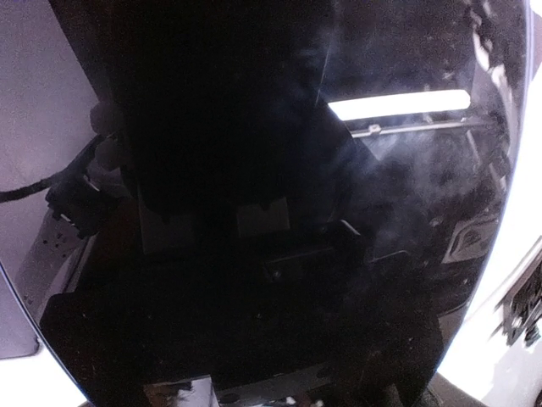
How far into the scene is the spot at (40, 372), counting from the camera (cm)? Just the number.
11.1

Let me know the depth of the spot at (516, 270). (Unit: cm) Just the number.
23.6

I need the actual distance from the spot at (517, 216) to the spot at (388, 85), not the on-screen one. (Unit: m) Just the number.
0.280

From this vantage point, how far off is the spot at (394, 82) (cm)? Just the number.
6.7

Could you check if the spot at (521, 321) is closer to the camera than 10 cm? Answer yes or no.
no

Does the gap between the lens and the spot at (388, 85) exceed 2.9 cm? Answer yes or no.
yes

